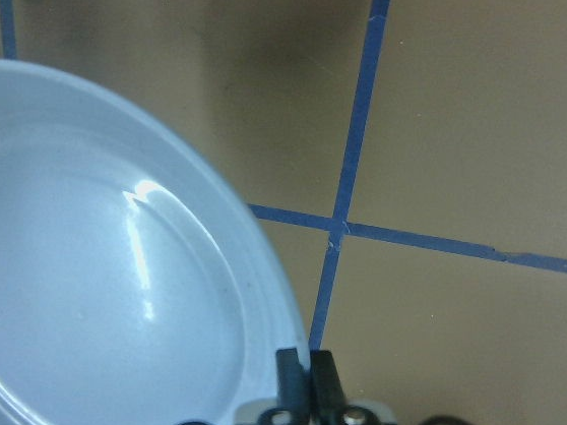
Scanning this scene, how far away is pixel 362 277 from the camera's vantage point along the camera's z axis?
1.124 feet

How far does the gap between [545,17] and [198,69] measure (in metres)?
0.205

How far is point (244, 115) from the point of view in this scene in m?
0.309

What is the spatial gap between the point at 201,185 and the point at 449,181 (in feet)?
0.606

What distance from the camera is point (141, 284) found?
209 millimetres

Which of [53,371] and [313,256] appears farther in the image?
[313,256]

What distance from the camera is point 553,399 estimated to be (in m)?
0.362

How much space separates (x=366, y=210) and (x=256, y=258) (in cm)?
15.6

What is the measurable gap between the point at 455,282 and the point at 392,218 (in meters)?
0.066

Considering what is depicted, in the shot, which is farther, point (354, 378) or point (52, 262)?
point (354, 378)

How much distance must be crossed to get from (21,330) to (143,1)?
0.670 ft

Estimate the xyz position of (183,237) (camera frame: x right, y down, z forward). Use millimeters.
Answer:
(-44, 11, 205)

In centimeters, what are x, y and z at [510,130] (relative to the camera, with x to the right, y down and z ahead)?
(13.9, -5.0, 29.3)

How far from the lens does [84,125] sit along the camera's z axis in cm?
18.1

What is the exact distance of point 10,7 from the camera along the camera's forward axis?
30.2 cm

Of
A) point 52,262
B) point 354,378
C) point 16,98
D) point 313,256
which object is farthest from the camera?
point 354,378

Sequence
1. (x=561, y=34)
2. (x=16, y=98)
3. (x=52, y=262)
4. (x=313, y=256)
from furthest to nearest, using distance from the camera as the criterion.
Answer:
(x=313, y=256) → (x=561, y=34) → (x=52, y=262) → (x=16, y=98)

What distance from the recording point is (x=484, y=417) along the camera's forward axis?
377mm

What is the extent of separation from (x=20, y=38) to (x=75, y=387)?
23.3cm

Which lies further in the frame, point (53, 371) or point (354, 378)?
point (354, 378)

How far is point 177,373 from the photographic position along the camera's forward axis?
209 millimetres

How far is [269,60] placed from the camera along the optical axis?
0.294 meters

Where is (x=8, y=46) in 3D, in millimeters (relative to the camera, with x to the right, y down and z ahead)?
(-186, -113, 312)
